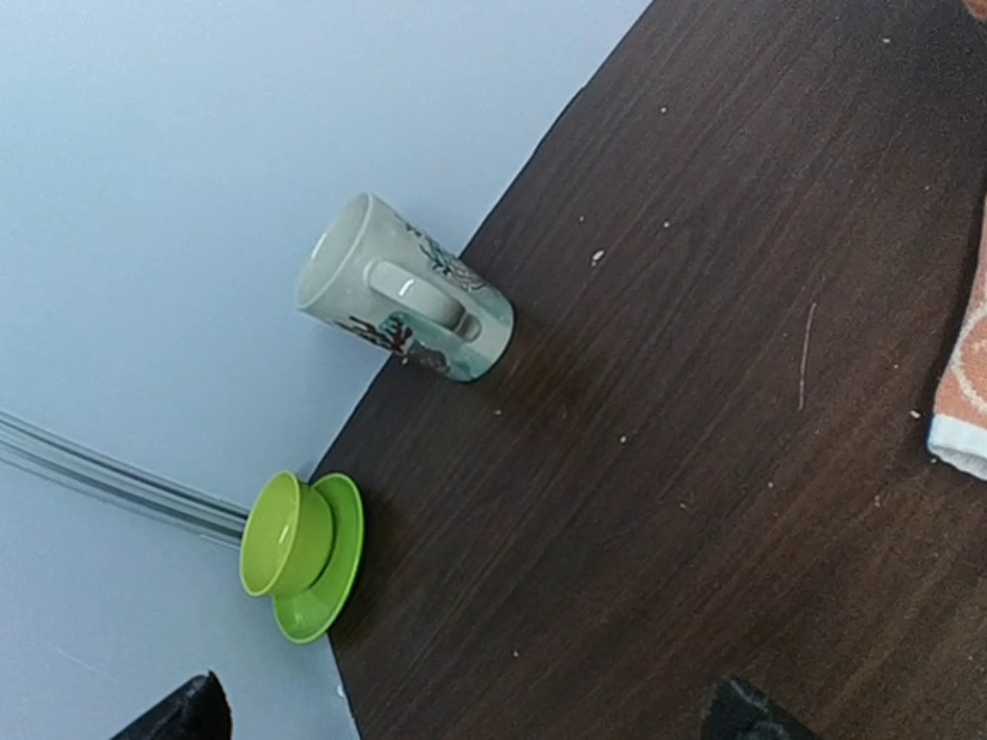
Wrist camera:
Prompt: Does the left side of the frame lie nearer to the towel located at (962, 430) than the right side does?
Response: No

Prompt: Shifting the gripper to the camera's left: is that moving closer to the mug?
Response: Yes

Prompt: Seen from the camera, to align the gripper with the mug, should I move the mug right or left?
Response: Right

